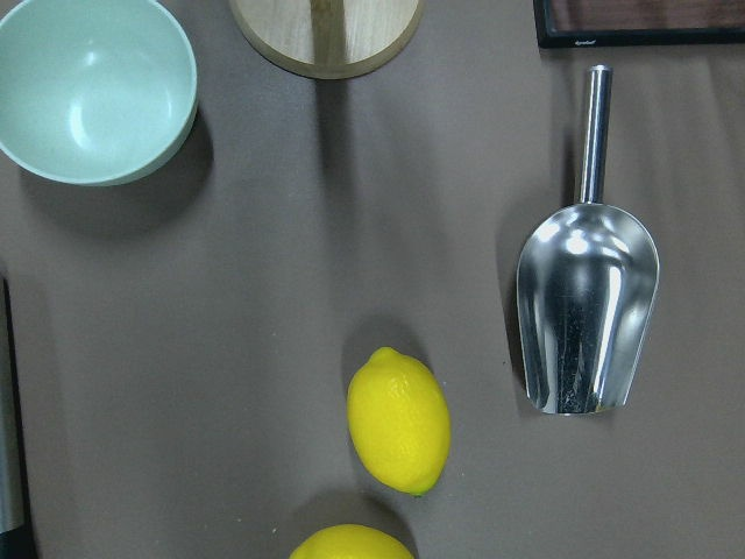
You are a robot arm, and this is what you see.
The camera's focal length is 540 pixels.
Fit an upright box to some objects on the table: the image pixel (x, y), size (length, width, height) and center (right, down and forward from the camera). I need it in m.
metal scoop: [587, 276], [0.224, 0.091, 0.056], [0.142, -0.022, 0.373] m

